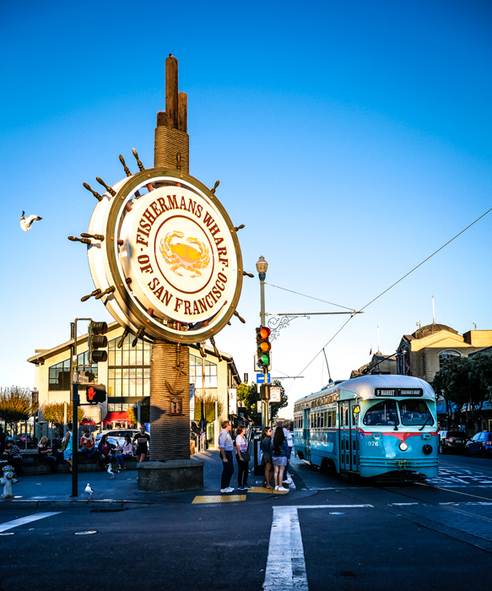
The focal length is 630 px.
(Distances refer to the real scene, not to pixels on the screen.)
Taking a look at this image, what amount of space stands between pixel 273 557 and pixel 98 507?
6.95 metres

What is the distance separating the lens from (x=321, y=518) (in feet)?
34.4

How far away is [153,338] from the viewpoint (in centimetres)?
1599

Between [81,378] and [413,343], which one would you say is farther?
[413,343]

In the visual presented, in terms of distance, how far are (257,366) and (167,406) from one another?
3.75 metres

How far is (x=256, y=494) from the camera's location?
583 inches

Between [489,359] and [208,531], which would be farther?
[489,359]

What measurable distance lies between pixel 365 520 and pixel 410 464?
6640 millimetres

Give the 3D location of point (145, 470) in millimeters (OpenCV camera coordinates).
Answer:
(-2432, 4241, 15172)

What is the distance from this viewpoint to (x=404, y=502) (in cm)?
1275

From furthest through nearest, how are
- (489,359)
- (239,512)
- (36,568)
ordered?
1. (489,359)
2. (239,512)
3. (36,568)

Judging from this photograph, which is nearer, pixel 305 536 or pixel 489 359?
pixel 305 536

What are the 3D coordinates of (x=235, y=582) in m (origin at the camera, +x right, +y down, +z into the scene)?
(-0.10, 2.84, 6.21)

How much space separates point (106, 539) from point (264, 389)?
11.0 m

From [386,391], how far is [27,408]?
5198 cm

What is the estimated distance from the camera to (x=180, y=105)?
17.9 metres

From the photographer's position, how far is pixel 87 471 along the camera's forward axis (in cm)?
2362

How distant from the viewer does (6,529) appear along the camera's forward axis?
9.94 metres

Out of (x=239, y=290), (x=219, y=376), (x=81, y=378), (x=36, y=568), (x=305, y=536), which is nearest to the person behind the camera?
(x=36, y=568)

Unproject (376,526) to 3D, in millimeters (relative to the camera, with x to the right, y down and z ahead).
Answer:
(1992, 3515, 9539)

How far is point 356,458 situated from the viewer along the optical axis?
55.6 ft

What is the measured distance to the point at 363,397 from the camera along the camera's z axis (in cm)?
1712

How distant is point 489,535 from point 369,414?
8.44m
